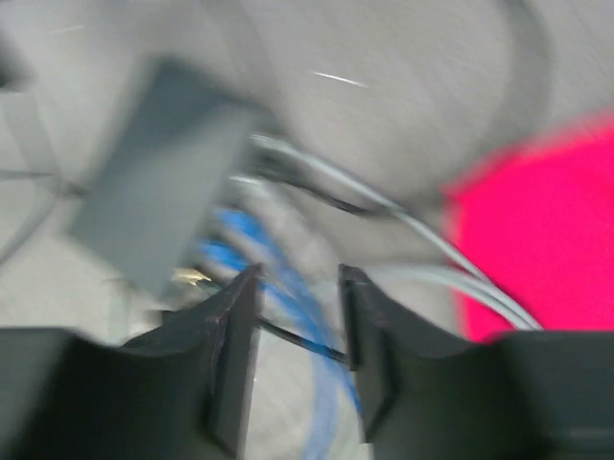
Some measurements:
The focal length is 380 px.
Find out if point (348, 406) is farther than 0.6m from the camera
Yes or no? no
What distance is point (241, 75) from the camera at, in metres? A rough figure will do. about 0.28m
Depth of point (32, 56) from the viewer, in metres? A rough figure will do. about 0.30m
Length of the straight line joining point (32, 56) and point (300, 445), in metres? A rough figure will do. about 0.38m
Estimate depth: point (141, 137). Answer in metres. A rough figure will do. about 0.27m
